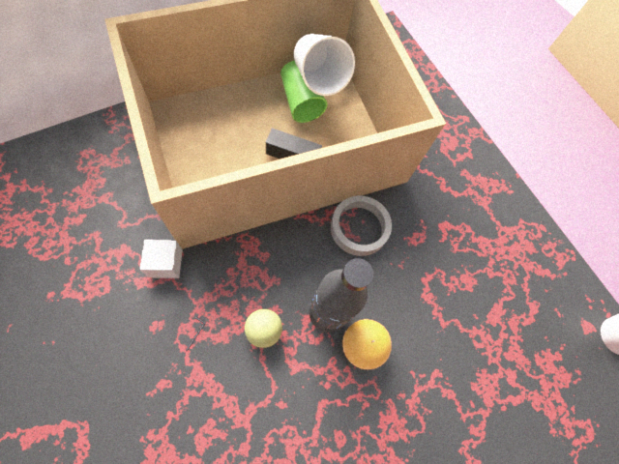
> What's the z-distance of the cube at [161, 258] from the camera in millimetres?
581 millimeters
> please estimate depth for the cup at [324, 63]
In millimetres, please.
696 millimeters
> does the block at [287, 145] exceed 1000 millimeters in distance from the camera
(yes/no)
No
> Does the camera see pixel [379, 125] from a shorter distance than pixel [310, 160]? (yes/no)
No
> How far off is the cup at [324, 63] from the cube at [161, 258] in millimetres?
422 millimeters
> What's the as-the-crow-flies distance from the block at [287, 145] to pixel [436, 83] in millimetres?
350 millimeters
